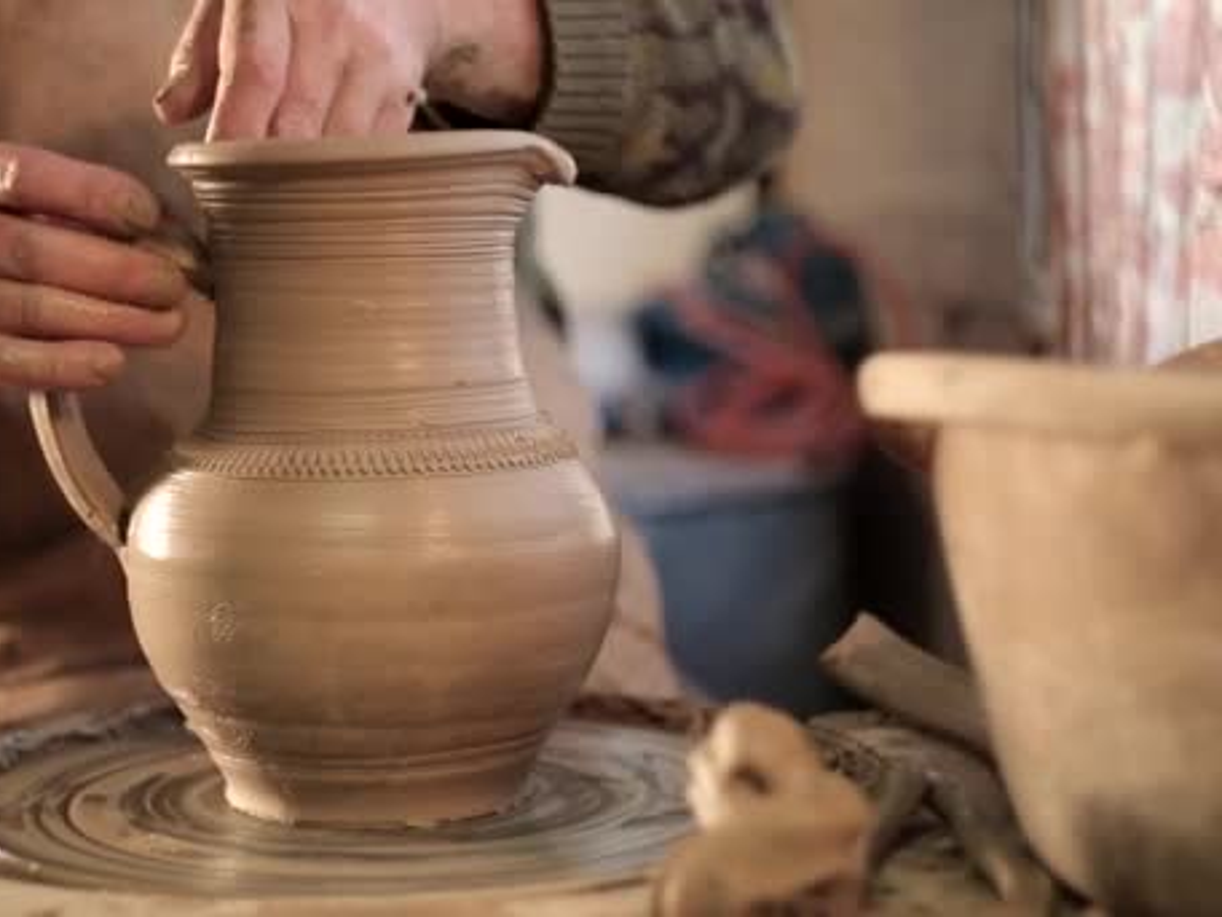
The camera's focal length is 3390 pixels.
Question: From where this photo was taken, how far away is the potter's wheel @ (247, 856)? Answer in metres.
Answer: About 1.24 meters.

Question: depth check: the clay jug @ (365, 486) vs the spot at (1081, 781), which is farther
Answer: The clay jug @ (365, 486).

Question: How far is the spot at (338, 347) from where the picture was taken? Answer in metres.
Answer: About 1.26 meters.

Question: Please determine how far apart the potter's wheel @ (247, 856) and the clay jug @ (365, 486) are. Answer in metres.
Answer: About 0.14 meters.

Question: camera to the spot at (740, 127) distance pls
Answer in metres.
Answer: About 1.71 meters.

